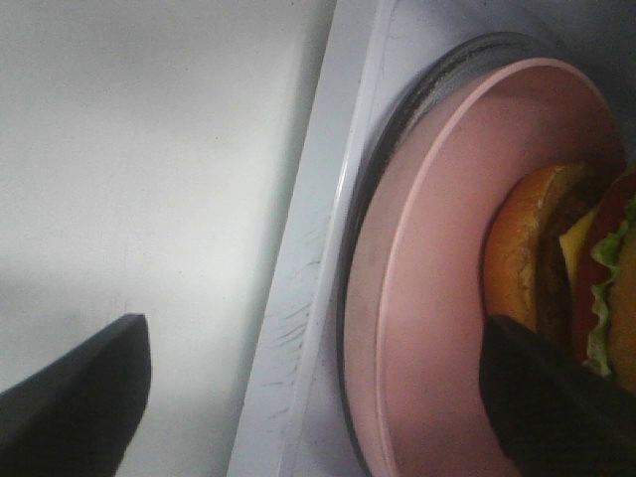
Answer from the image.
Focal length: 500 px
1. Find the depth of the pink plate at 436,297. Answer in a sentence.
From the look of it, the pink plate at 436,297 is 0.220 meters from the camera.
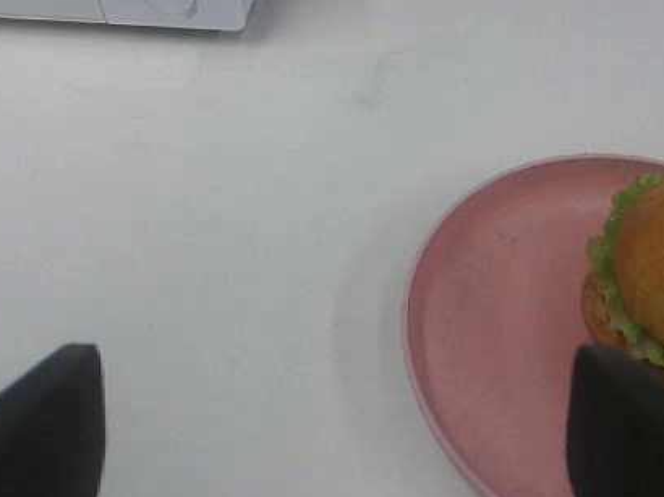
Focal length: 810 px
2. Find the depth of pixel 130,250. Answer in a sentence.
From the look of it, pixel 130,250 is 0.439 meters from the camera.
